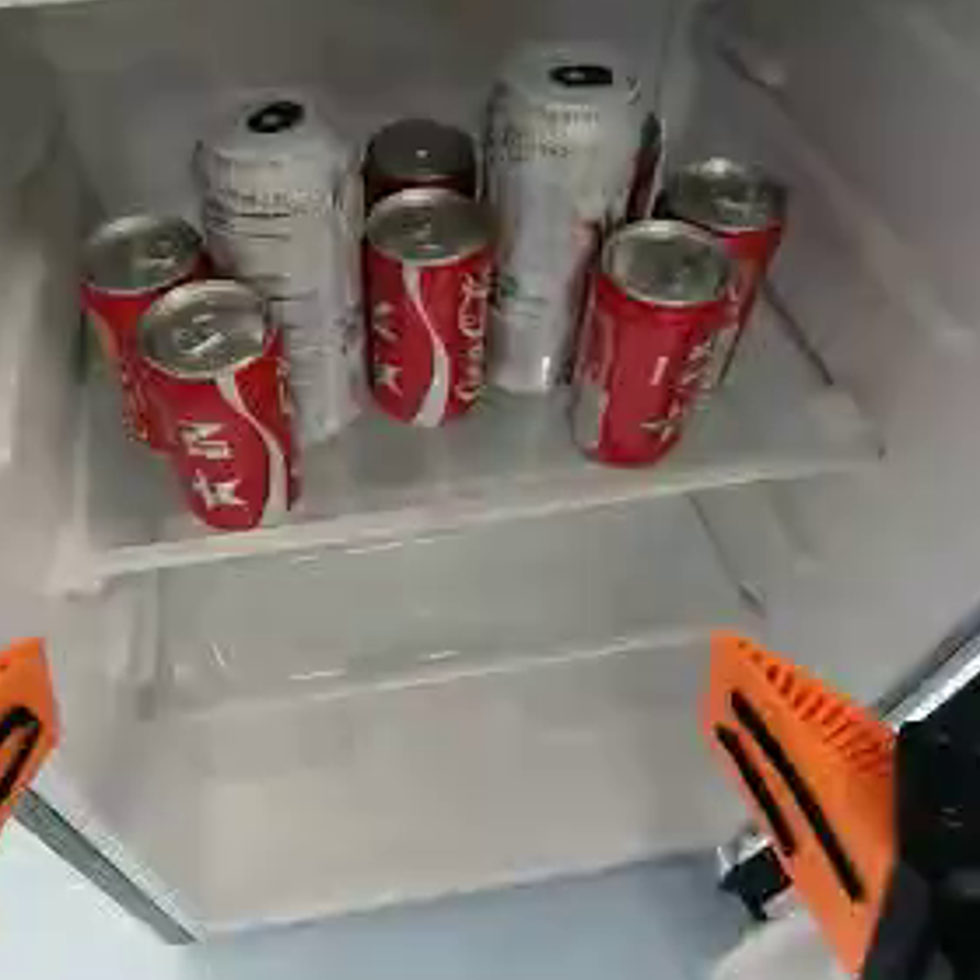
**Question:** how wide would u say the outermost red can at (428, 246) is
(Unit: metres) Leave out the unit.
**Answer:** 0.053

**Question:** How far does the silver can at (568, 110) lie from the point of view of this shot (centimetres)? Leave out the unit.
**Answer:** 32.1

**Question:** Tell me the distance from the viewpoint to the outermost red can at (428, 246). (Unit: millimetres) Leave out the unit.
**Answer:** 354

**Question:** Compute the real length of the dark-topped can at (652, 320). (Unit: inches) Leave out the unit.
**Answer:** 4.3

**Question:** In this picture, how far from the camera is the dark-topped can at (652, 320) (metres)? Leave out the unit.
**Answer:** 0.334

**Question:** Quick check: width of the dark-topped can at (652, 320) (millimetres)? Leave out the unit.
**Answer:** 55

